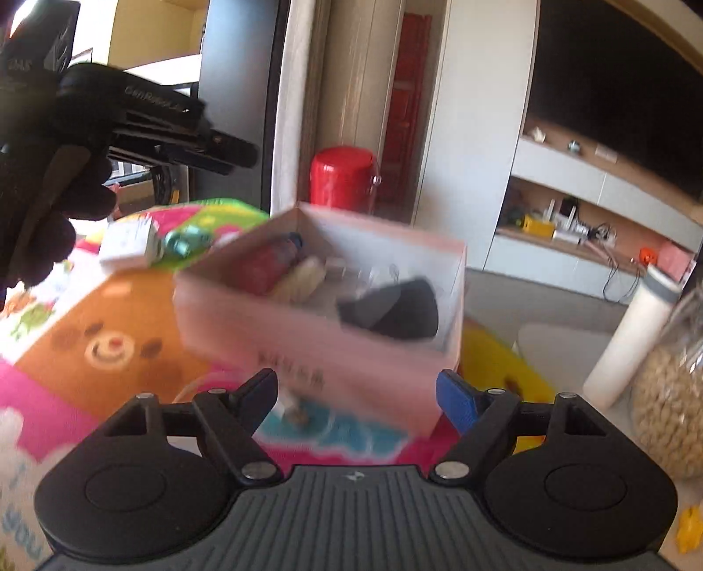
Distance of the spot at pixel 356,84 from the lens (millimeters)?
1200 millimeters

Distance of the spot at pixel 391,31 from the lens (millimeters)?
1076 millimeters

Distance of the spot at pixel 274,253 from the lens (millimeters)?
317 millimeters

Distance of the spot at pixel 150,157 from the lens (millimeters)?
145 millimeters

Distance of the spot at pixel 175,196 from the lens (millimeters)?
1214 millimeters

Distance of the spot at pixel 398,262 from the lens (millimeters)?
353 millimeters

